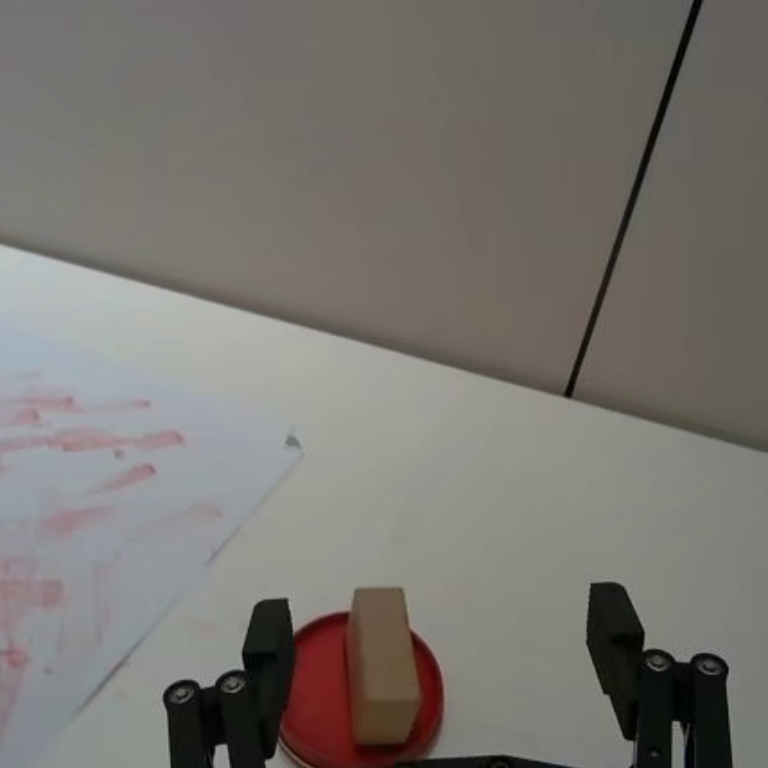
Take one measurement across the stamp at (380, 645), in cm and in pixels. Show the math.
Physical size: about 5.5 cm
Edge pixels: (376, 587), (388, 746)
Size in the image = sqrt((388 - 376)^2 + (746 - 587)^2) = 159 px
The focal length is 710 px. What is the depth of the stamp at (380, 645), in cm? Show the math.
Depth = focal length * physical size / size in the image = 710 * 5.5 / 159 = 24.6 cm
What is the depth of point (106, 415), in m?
0.37
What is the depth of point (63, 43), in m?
0.42
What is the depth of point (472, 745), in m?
0.27
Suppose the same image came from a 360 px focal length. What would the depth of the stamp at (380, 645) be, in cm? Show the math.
Depth = focal length * physical size / size in the image = 360 * 5.5 / 159 = 12.5 cm
